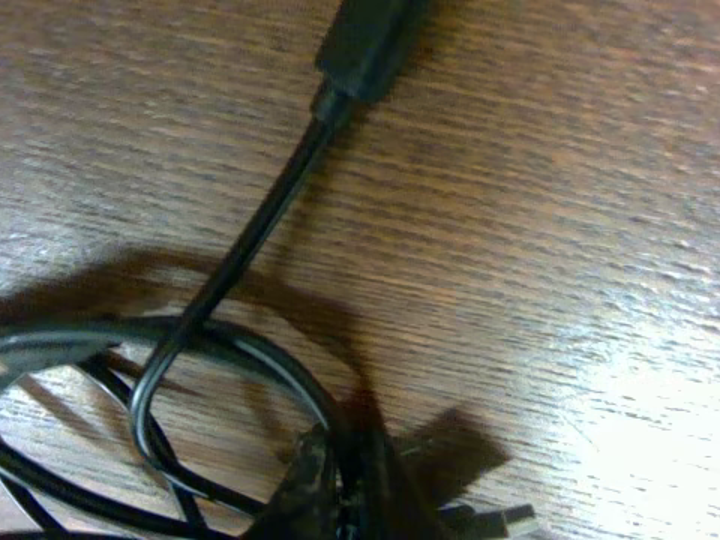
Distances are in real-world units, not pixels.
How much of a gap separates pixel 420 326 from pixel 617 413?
0.037 metres

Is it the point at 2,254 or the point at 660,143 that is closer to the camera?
the point at 660,143

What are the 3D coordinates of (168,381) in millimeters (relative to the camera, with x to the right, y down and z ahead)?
(-37, 22, 95)

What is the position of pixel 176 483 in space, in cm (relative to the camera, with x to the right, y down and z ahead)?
(-3.7, 4.3, 9.8)

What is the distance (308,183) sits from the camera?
0.073m

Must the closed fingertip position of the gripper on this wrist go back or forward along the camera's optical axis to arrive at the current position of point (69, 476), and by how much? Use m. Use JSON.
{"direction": "forward", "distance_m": 0.019}

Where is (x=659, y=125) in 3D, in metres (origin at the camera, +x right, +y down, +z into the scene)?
(0.039, -0.019, 0.063)

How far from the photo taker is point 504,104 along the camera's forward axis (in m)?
0.065

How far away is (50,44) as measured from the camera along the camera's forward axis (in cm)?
7.0

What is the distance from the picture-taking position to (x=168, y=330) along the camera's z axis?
81mm

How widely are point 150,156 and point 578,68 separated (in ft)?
0.205

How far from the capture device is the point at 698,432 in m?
0.082

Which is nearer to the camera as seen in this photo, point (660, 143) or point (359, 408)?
point (660, 143)

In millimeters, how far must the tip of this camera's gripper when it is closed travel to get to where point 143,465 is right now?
49

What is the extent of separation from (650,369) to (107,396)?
10.2cm

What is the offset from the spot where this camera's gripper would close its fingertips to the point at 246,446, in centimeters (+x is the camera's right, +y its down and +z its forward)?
(-2.2, 0.2, 0.5)

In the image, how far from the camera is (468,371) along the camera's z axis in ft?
0.275

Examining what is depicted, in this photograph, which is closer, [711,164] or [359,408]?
[711,164]

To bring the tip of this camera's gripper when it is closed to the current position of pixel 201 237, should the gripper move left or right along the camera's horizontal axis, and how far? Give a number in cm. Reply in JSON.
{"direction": "left", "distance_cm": 2.5}

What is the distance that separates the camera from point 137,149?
0.247 feet

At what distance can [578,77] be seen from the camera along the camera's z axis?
6.2cm

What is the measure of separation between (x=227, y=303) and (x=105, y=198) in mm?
26

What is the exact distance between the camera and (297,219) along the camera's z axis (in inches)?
2.99

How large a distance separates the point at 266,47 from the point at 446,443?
0.242 ft

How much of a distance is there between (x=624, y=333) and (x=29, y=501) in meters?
0.132
